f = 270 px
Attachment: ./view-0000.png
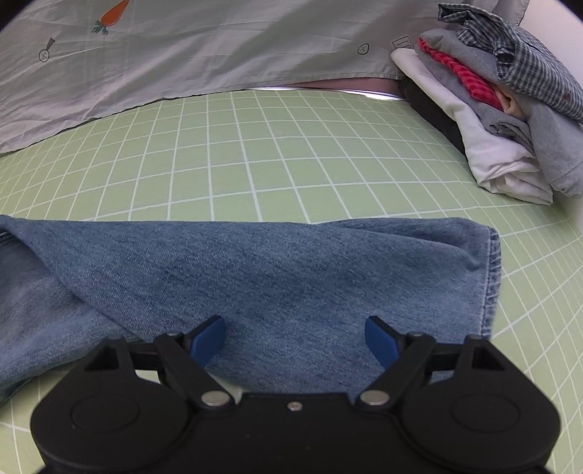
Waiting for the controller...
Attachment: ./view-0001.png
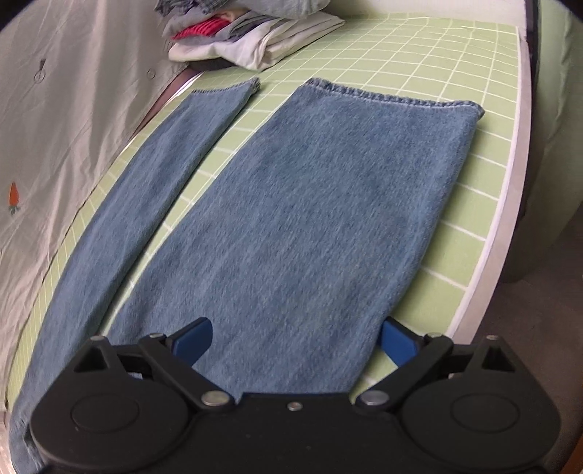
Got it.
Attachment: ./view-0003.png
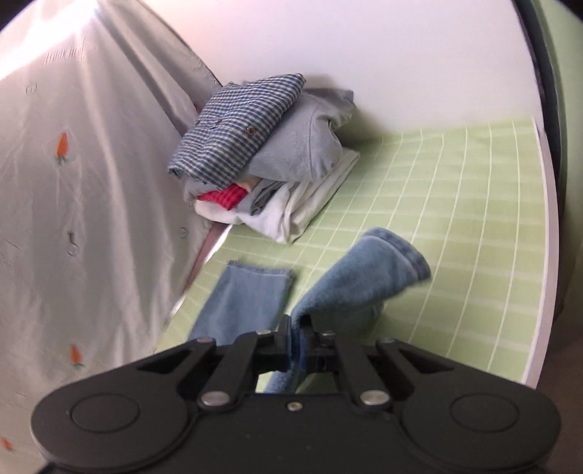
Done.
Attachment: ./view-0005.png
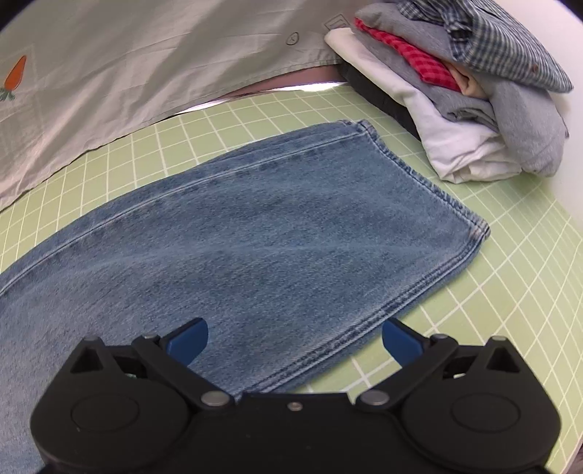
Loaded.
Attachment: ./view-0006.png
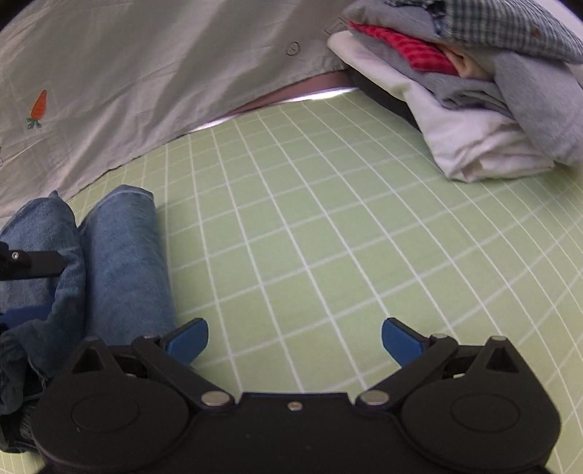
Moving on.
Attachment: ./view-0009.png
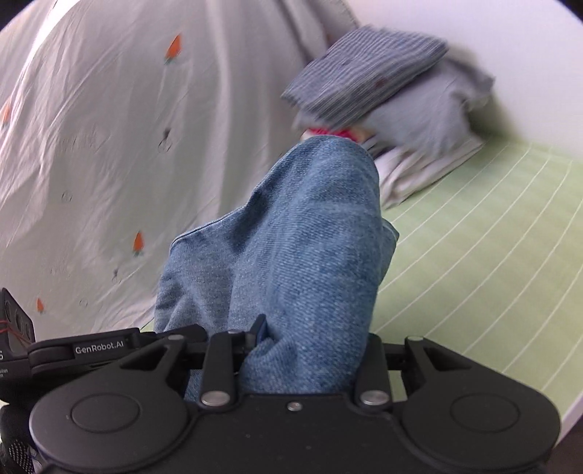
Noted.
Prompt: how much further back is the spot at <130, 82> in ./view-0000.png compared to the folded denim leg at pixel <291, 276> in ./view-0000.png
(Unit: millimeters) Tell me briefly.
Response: 151 millimeters farther.

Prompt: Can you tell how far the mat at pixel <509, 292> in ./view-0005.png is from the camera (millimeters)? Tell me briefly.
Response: Looks like 232 millimeters.

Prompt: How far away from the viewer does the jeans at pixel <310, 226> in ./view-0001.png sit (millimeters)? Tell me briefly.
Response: I'd say 204 millimeters.

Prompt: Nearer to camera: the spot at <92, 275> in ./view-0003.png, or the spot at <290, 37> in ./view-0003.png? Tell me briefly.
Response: Closer: the spot at <290, 37> in ./view-0003.png

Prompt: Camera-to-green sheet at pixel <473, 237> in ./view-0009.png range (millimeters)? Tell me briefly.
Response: 304 millimeters.

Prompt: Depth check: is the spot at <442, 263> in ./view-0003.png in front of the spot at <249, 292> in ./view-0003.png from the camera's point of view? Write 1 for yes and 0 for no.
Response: 1

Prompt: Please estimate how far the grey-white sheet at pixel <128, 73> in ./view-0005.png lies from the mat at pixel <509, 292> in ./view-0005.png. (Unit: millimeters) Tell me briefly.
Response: Straight line: 564 millimeters.

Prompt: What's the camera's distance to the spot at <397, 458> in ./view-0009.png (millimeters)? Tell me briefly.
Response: 37 millimeters.

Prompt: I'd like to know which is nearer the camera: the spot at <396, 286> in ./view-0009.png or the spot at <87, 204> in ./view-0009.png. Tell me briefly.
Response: The closer one is the spot at <396, 286> in ./view-0009.png.

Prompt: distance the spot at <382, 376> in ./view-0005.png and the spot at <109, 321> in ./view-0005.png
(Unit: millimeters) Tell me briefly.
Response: I'd say 221 millimeters.

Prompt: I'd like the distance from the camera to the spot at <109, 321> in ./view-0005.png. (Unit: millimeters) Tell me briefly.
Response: Somewhere near 177 millimeters.

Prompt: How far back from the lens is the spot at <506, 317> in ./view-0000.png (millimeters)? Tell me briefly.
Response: Roughly 195 millimeters from the viewpoint.

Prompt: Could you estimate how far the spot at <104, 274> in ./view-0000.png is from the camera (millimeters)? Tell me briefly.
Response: 148 millimeters.

